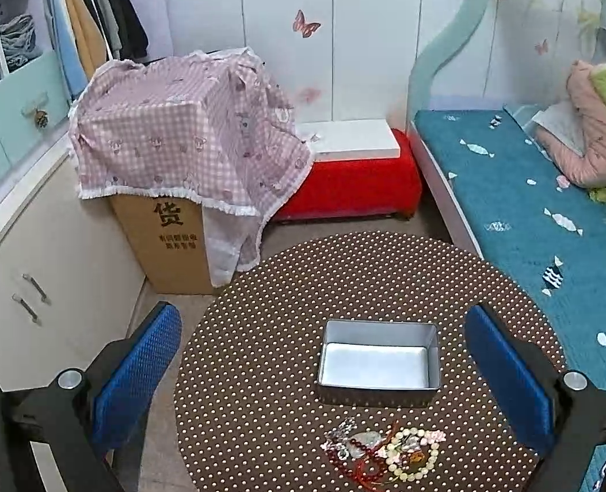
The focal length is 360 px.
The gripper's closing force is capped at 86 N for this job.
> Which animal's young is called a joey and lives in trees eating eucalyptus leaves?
The koala
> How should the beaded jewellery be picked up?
Gently, without tugging the strings
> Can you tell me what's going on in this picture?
A gripper with blue pads is held over a round dotted table with an open metal tin and some beaded jewellery, in a bedroom with a bed and a cloth-covered cardboard box.
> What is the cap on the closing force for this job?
The closing force is capped at 86 N.
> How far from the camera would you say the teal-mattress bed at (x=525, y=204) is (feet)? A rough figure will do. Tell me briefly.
From the lens, the teal-mattress bed at (x=525, y=204) is about 3 feet away.
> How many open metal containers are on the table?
There is one open metal container on the table.
